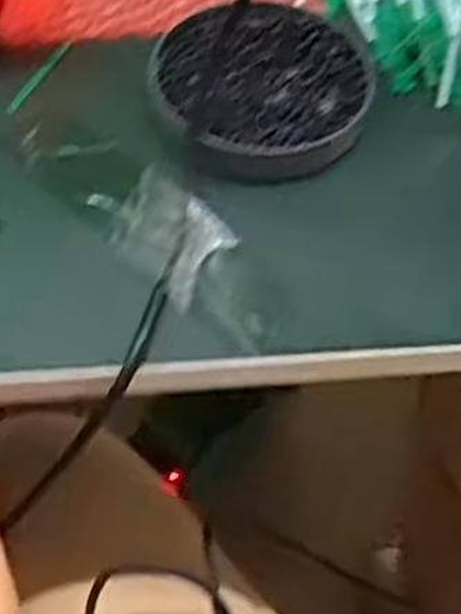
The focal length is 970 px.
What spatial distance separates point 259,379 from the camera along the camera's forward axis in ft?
1.424

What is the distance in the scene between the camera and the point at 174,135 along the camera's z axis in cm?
47.8

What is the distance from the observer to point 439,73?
0.534 meters

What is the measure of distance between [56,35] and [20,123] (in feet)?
0.217

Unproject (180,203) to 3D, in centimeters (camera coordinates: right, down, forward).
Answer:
(-2.4, -4.9, 45.9)

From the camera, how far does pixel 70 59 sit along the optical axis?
20.25 inches

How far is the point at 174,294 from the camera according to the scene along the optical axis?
1.430ft

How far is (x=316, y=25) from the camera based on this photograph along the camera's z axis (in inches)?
20.47

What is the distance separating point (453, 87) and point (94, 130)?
20.0 cm

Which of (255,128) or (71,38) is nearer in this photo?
(255,128)

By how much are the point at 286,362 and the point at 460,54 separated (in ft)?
0.736

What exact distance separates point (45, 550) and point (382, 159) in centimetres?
27.8

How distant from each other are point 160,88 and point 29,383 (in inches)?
6.87

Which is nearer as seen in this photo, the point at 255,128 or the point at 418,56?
the point at 255,128

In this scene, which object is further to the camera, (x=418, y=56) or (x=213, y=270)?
(x=418, y=56)

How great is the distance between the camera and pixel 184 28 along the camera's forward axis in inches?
20.77

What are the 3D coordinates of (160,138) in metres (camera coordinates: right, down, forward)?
(-0.035, -0.085, 0.481)

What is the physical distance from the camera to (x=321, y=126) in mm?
481

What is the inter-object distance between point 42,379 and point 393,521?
2.534 ft

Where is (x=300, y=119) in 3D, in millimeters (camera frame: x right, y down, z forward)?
(36, -97, 492)

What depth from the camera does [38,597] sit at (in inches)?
20.98
